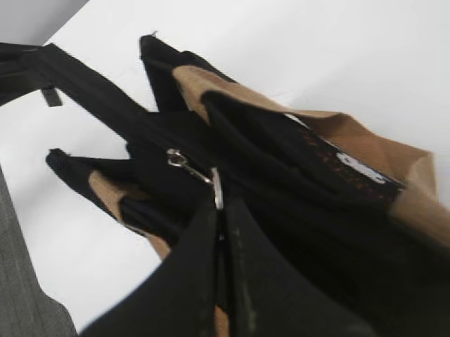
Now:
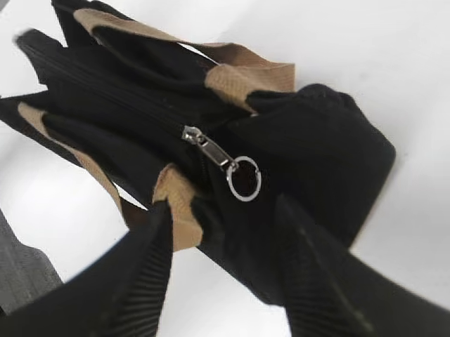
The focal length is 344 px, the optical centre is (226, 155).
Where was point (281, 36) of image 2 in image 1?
[370, 101]
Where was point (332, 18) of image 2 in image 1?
[436, 90]
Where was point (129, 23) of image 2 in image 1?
[232, 86]
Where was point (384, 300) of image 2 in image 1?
on the gripper
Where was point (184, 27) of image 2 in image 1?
[252, 76]
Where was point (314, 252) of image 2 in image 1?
on the gripper
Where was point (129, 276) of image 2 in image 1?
on the gripper
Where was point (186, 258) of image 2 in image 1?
out of view
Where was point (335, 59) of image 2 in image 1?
[440, 137]
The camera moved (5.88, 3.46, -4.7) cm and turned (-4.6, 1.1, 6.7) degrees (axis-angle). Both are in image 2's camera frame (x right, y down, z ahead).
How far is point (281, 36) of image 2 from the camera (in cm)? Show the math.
Match in image 1: (370, 101)
Lens distortion: small
With the camera's turn undone = (370, 101) rotated by (4.6, -1.1, -6.7) degrees = (356, 57)
Parallax in x = 356 - 281 = 75 px
Pixels from centre = 356 - 226 = 130 px
Depth = (focal length × move right - pixels from centre × move ahead) / parallax = (344 × 5.88 - 130 × (-4.7)) / 75 = (2022.72 - (-611)) / 75 = 2633.72 / 75 = 35.1 cm
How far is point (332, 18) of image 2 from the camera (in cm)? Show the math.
Match in image 1: (436, 90)
Lens distortion: small
With the camera's turn undone = (436, 90) rotated by (4.6, -1.1, -6.7) degrees = (421, 38)
Parallax in x = 421 - 332 = 89 px
Pixels from centre = 421 - 226 = 195 px
Depth = (focal length × move right - pixels from centre × move ahead) / parallax = (344 × 5.88 - 195 × (-4.7)) / 89 = (2022.72 - (-916.5)) / 89 = 2939.22 / 89 = 33.0 cm
